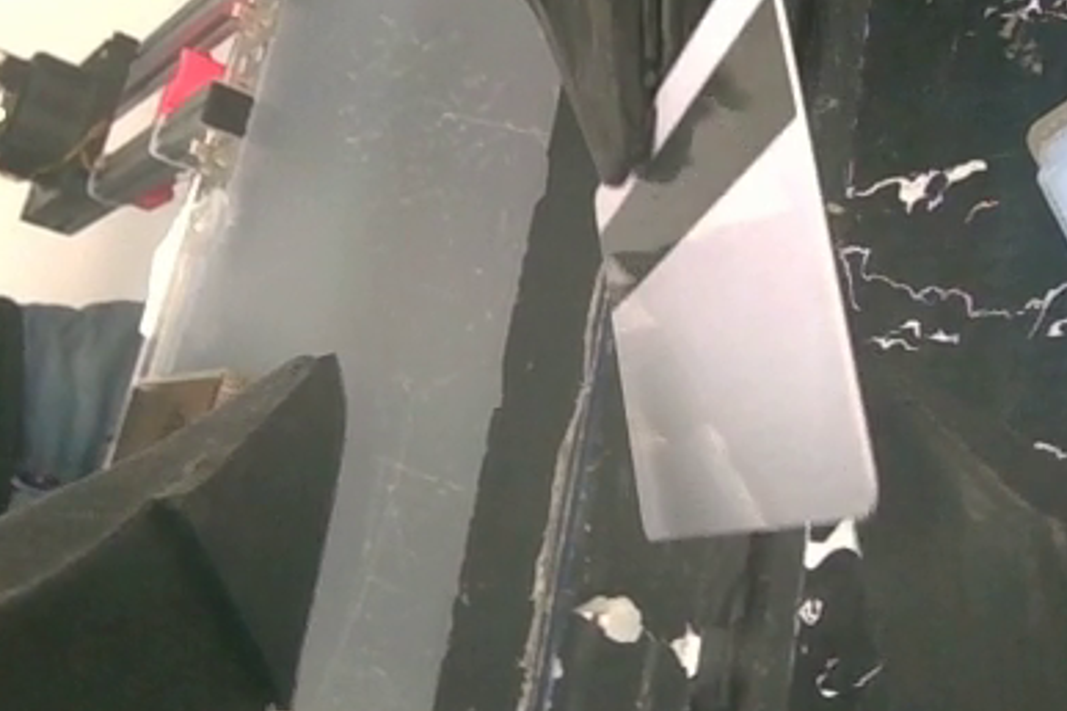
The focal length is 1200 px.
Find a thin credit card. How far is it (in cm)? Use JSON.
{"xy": [720, 265], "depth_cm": 13.1}
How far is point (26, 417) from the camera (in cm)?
113.8
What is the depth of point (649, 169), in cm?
15.5
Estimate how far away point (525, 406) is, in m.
0.418
